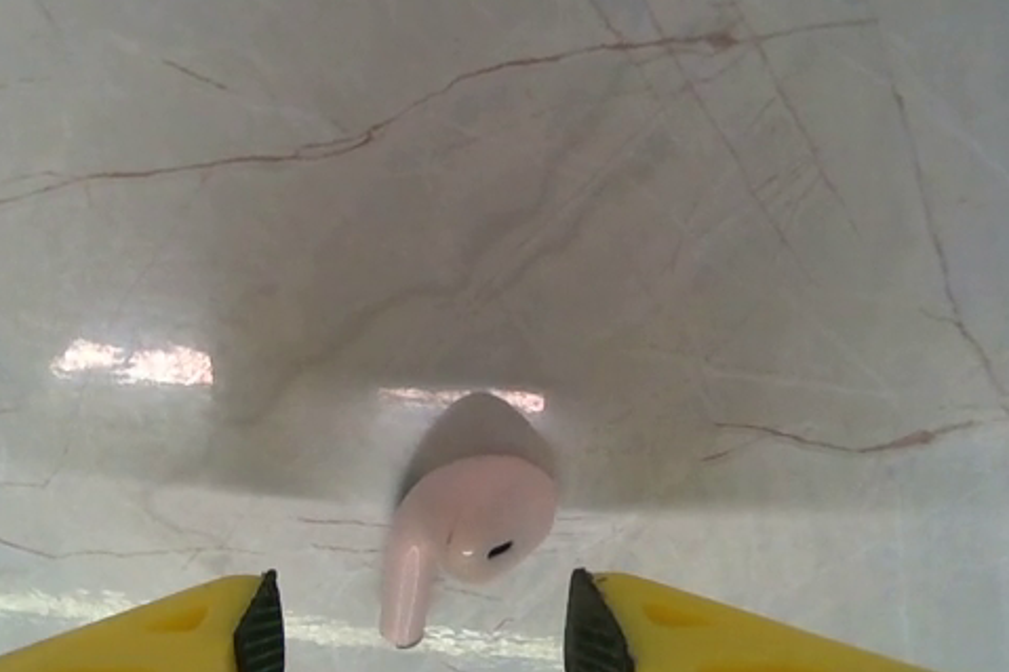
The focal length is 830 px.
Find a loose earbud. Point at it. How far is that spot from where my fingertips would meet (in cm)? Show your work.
Where the fingertips would meet: at (422, 616), depth ≈ 9.3 cm
Loose earbud: at (472, 502), depth ≈ 10.1 cm
Ahead = object depth − fingertip depth = 10.1 − 9.3 = 0.8 cm
Right of the fingertips ≈ 0.6 cm
Down from the fingertips ≈ -1.1 cm
Straight-line distance = √(ahead² + right² + down²) = √(0.8² + 0.6² + (-1.1)²) = 1.5 cm
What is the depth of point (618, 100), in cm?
8.3
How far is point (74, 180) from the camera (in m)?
0.091
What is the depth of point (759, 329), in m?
0.093
